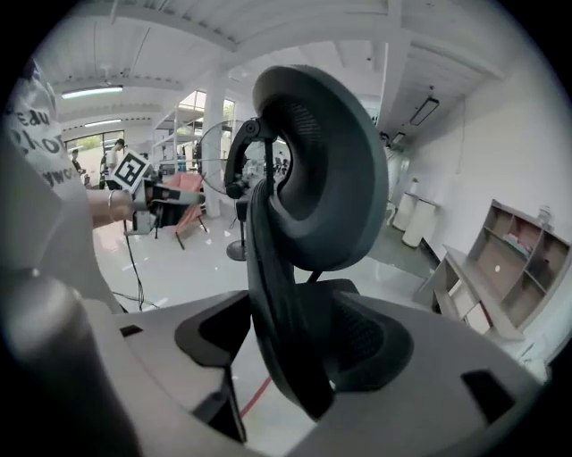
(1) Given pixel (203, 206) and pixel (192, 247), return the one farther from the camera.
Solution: pixel (203, 206)
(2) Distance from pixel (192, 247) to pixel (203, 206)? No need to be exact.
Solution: 3 ft
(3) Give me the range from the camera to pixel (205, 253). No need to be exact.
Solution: 5 ft
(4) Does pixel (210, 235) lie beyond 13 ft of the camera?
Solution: no
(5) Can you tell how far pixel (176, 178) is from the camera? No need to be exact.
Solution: 5 ft
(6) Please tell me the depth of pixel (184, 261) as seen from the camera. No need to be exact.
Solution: 4 ft
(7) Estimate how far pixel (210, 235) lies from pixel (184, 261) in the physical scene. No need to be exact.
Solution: 2 ft
